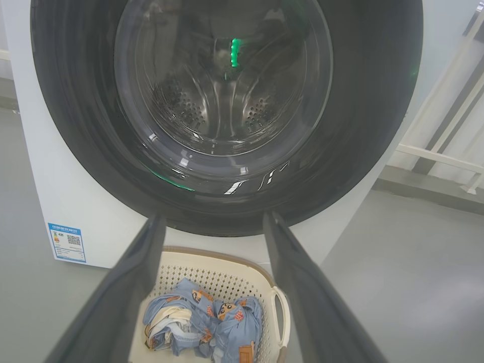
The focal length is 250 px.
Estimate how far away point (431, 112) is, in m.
1.275
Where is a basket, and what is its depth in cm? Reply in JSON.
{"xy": [229, 276], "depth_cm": 54.4}
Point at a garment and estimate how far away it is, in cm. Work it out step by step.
Location: (238, 333)
Edges: (216, 329), (261, 329)
Apparent size = 261 - 216 = 45 px
Actual size ~ 8.4 cm
Distance from the camera = focal length * actual size / apparent size = 250 * 8.4 / 45 = 46.7 cm
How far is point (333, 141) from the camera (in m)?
0.356
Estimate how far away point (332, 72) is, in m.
0.321
